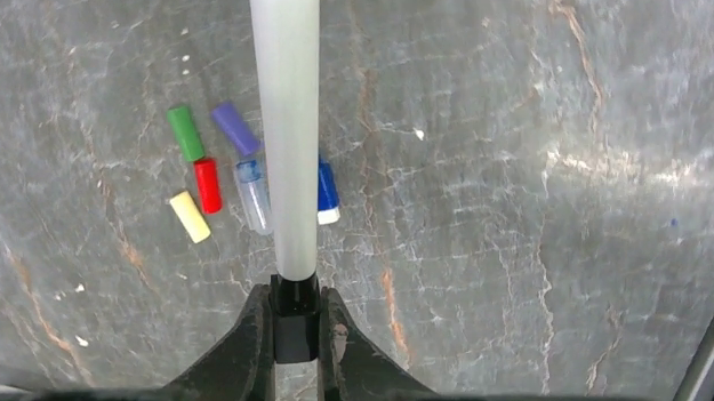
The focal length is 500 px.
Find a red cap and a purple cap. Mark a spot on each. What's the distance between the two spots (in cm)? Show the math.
Red cap: pixel (206, 166), depth ≈ 28.1 cm
Purple cap: pixel (225, 117), depth ≈ 26.4 cm
Difference across the image ≈ 2.8 cm
Depth difference = 28.1 − 26.4 = 1.7 cm
Straight-line distance = √(difference across the image² + depth difference²) = √(2.8² + 1.7²) = 3.3 cm
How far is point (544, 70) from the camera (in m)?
0.23
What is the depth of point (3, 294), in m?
0.37
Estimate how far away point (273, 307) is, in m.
0.12
